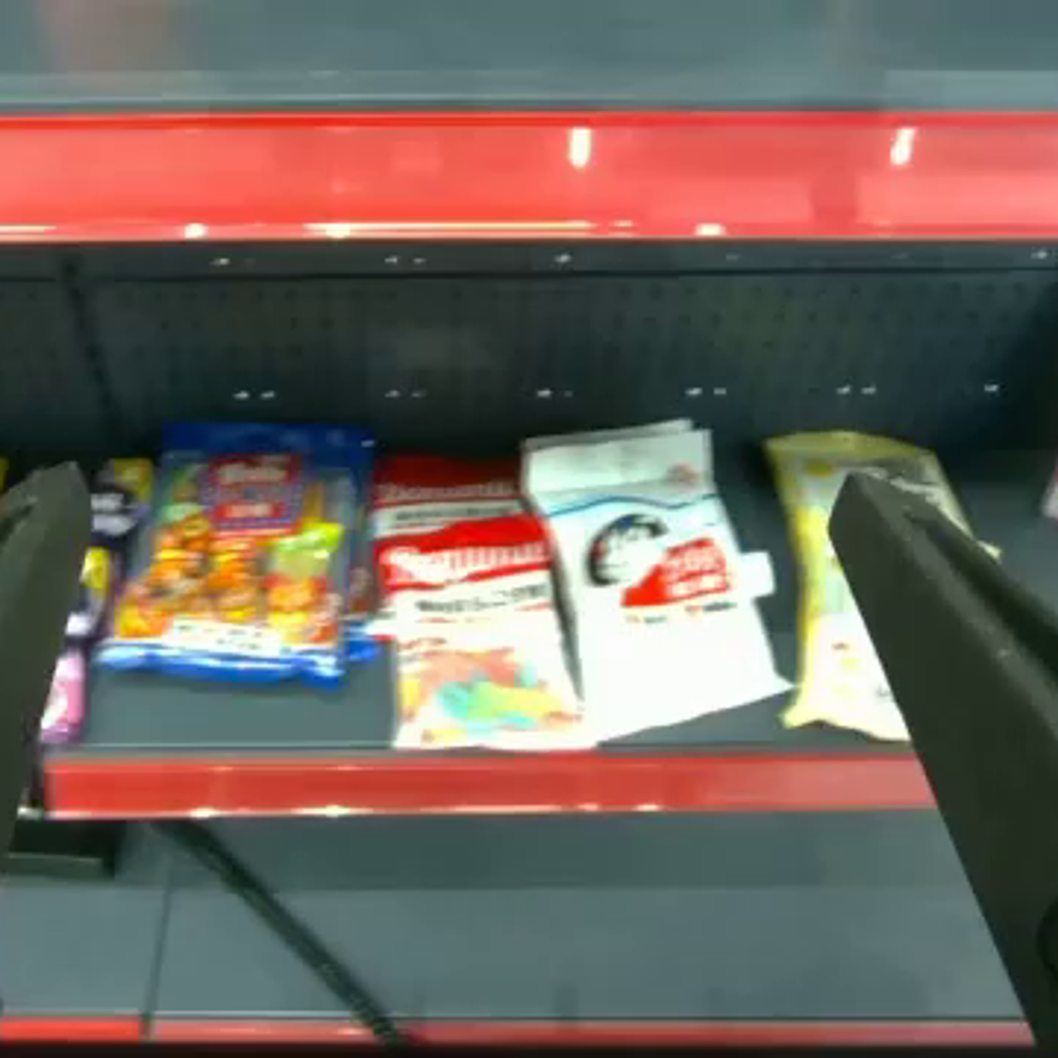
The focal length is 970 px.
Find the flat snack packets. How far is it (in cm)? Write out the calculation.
Pixel: (227, 553)
Edge pixels: (132, 546), (373, 556)
Span in pixels = √((373 - 132)² + (556 - 546)²) = 241 px
True span ≈ 17.3 cm
Depth = focal length × true span / span in pixels = 970 × 17.3 / 241 = 69.6 cm
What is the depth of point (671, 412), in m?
0.78
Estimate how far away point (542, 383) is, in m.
0.76
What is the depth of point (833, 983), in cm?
90.3
